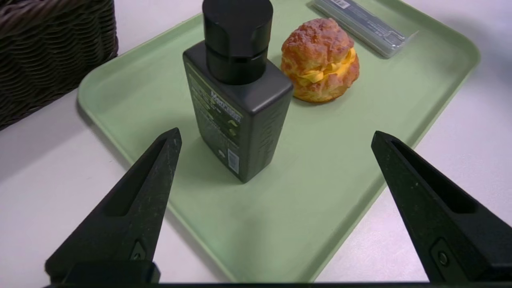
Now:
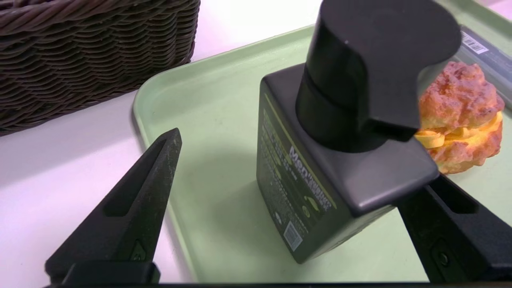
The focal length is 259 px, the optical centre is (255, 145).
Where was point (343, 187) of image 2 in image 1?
[243, 103]
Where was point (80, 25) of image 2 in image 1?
[16, 39]
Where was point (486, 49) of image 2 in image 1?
[348, 4]
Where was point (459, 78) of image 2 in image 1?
[321, 30]
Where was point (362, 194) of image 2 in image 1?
[254, 103]
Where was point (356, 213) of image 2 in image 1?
[253, 114]
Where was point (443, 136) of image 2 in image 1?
[321, 72]
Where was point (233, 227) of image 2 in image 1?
[192, 173]
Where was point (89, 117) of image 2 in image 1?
[37, 122]
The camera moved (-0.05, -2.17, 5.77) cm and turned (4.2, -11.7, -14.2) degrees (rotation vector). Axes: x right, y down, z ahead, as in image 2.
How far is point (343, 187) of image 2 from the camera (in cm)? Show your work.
Match in image 1: (243, 103)
Lens distortion: small
With the camera's turn undone = (243, 103) rotated by (-4.2, 11.7, 14.2) degrees = (304, 127)
Disparity in y = 127 - 187 = -60 px
Pixels from centre = 127 - 145 = -18 px
Depth = (focal length * move down - pixels from centre * move ahead) / disparity = (259 * (-2.17) - (-18) * 5.77) / (-60) = (-562.03 - (-103.86)) / (-60) = -458.17 / (-60) = 7.6 cm
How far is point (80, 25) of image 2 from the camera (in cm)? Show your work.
Match in image 1: (16, 39)
Lens distortion: small
With the camera's turn undone = (16, 39) rotated by (-4.2, 11.7, 14.2) degrees = (128, 33)
Disparity in x = 128 - 80 = 48 px
Pixels from centre = 128 - 255 = -127 px
Depth = (focal length * move right - pixels from centre * move ahead) / disparity = (259 * (-0.05) - (-127) * 5.77) / 48 = (-12.95 - (-732.79)) / 48 = 719.84 / 48 = 15.0 cm
